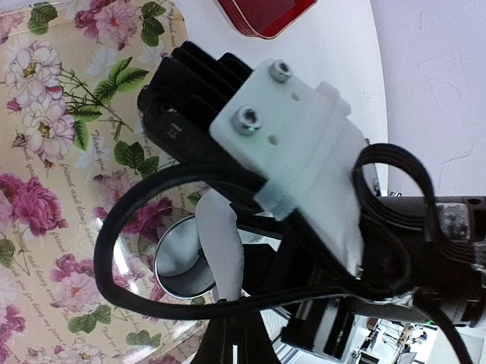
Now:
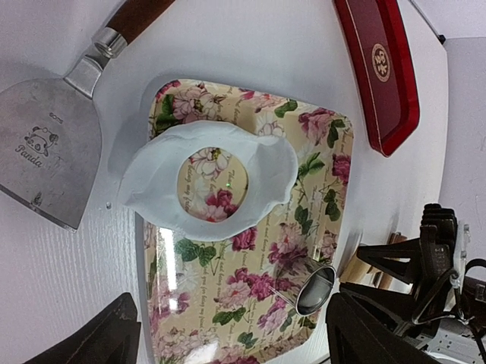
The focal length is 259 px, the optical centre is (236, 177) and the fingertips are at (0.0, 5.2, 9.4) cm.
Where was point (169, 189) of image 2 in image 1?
out of view
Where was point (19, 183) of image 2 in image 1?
out of view
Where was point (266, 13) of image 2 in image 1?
out of view
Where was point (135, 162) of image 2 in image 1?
out of view
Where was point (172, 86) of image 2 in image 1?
out of view
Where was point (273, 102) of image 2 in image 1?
[14, 19]
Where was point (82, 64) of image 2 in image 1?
out of view
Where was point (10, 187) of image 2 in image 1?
out of view
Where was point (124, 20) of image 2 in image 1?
out of view
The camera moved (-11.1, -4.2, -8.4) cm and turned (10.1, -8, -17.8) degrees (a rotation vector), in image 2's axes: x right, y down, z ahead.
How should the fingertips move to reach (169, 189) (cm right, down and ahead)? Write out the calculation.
In image 1: out of view, so can't triangulate
Depth by eye ≈ 16.3 cm
Right of the camera = (x - centre x) * depth / focal length = (169 - 236) * 16.3 / 259 = -4.2 cm
Down from the camera = (y - centre y) * depth / focal length = (189 - 177) * 16.3 / 259 = 0.8 cm
Offset = (right, down, depth) - fingertips = (-4.2, 0.8, 16.3) - (0.0, 5.2, 9.4) = (-4.2, -4.4, 6.9) cm
Would closing now pinch that exact spot? no
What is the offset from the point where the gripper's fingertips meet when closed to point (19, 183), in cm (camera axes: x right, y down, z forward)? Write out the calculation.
In image 1: out of view, so can't triangulate
Depth by eye ≈ 10.6 cm
Right of the camera ≈ -11.7 cm
Down from the camera ≈ 0.3 cm
Offset = (right, down, depth) - fingertips = (-11.7, 0.3, 10.6) - (0.0, 5.2, 9.4) = (-11.7, -4.9, 1.2) cm
Would closing now pinch that exact spot? no
